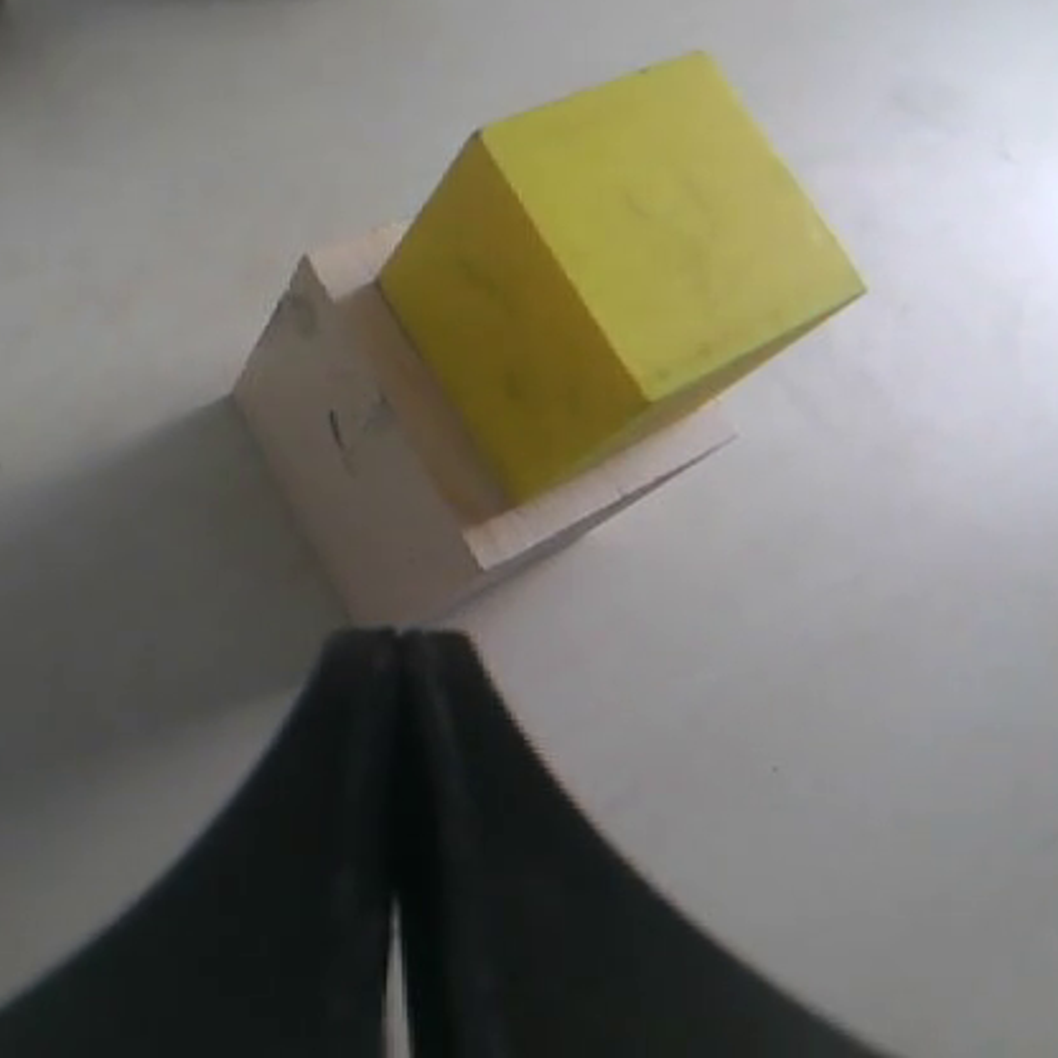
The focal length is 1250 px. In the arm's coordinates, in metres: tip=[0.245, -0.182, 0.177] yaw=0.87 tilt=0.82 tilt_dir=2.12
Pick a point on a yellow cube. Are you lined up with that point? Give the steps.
Yellow cube: pixel (614, 250)
Where the gripper would land if it went straight down: (126, 850)
Gap right in the image ≈ 0.061 m
Gap up in the image ≈ 0.097 m
Image right, in the arm's axes = (cos(yaw), sin(yaw)) = (cos(0.87), sin(0.87)) = (0.645, 0.764)
Image up, in the arm's axes = (-sin(yaw), cos(yaw)) = (-0.764, 0.645)
Move = gap right * image right + gap up * image up = 0.061 * (0.645, 0.764) + 0.097 * (-0.764, 0.645) = (-0.035, 0.109) m
Target = tip + move = (0.245, -0.182) + (-0.035, 0.109) = (0.210, -0.073) m
Length of the move = sqrt((-0.035)^2 + 0.109^2) = 0.114 m
Lined up (within 0.02 m)? 0.114 >= 0.02, so no
